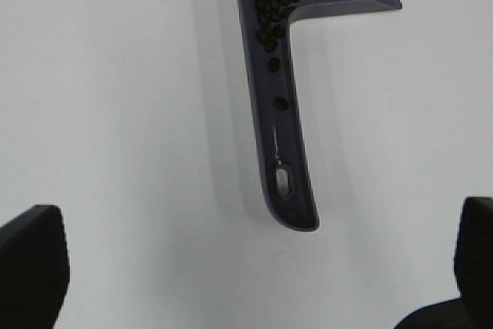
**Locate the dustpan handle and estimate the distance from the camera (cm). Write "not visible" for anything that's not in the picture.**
x=289, y=157, 35.7cm

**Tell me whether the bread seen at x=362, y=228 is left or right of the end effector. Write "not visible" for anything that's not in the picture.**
not visible

